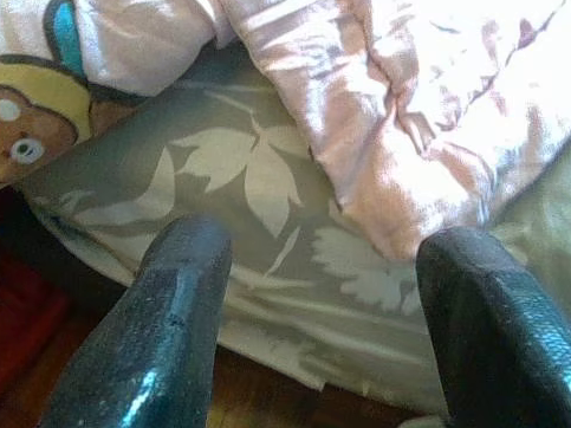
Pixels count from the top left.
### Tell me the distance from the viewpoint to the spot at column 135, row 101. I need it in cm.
23.7 cm

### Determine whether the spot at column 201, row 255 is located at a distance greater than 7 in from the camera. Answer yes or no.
no

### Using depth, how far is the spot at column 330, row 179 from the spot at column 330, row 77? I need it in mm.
47 mm

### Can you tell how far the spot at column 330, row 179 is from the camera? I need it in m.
0.231 m

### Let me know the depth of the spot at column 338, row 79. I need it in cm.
22.4 cm

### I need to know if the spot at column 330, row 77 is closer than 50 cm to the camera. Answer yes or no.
yes

